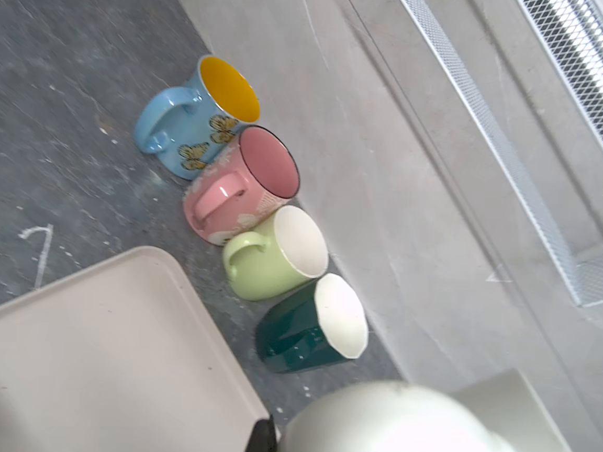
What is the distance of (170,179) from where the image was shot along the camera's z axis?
0.425 m

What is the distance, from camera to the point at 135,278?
1.095 ft

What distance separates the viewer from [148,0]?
546mm

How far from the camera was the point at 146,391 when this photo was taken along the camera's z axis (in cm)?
29.8

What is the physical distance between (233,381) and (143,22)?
48.2cm

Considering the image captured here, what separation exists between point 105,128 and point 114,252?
0.460ft

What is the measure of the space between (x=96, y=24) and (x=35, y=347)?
379 mm

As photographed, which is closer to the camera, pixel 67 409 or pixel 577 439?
pixel 67 409

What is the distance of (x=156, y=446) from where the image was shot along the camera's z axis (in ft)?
0.932

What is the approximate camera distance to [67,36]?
40.6cm

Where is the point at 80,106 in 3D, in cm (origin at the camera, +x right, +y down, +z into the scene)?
(-23.7, -11.9, 37.8)

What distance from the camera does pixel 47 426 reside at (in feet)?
0.786

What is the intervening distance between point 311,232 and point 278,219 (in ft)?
0.202

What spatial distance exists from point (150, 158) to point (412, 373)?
0.557 m

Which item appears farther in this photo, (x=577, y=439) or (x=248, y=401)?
(x=577, y=439)

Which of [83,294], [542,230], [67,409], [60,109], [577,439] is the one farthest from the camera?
[577,439]

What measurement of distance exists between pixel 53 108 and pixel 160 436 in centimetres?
31.2

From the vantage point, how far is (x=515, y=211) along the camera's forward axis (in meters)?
0.504

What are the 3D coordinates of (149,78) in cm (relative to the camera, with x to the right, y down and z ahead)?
(-20.4, -18.4, 47.4)

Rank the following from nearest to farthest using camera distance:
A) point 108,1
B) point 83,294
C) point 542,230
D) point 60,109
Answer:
point 83,294 → point 60,109 → point 542,230 → point 108,1

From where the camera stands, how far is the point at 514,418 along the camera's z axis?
8.3cm

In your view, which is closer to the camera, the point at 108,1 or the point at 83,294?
the point at 83,294

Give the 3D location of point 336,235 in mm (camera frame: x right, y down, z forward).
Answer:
(61, 18, 640)
